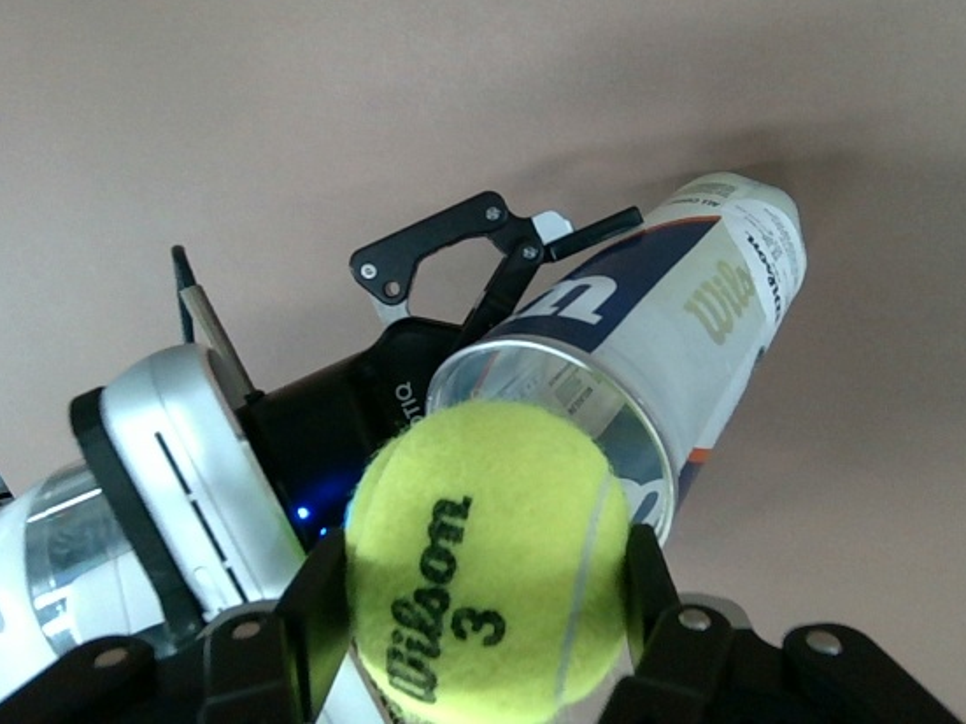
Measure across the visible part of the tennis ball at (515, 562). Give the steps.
Actual span ≈ 5.6 cm
Edge pixels: (348, 562), (621, 562)
Span in pixels = 621 - 348 = 273 px
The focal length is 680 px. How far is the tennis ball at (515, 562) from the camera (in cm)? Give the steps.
Distance from the camera = focal length × actual span / span in pixels = 680 × 5.6 / 273 = 13.9 cm
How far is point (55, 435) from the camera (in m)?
0.64
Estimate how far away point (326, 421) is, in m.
0.24
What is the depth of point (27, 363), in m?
0.60
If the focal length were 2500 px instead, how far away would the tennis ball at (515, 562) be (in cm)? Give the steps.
Distance from the camera = focal length × actual span / span in pixels = 2500 × 5.6 / 273 = 51.3 cm
